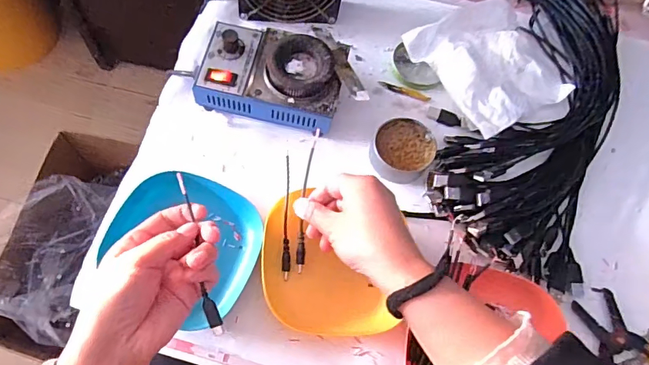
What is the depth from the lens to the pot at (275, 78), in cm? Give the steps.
Edge pixels: (200, 61), (340, 91)
True size across the line of sight ≈ 15.4 cm
Apparent size = √((340 − 200)² + (91 − 61)²) = 143 px
Focal length ≈ 440 px
Distance = focal length × true size / apparent size = 440 × 15.4 / 143 = 47.4 cm
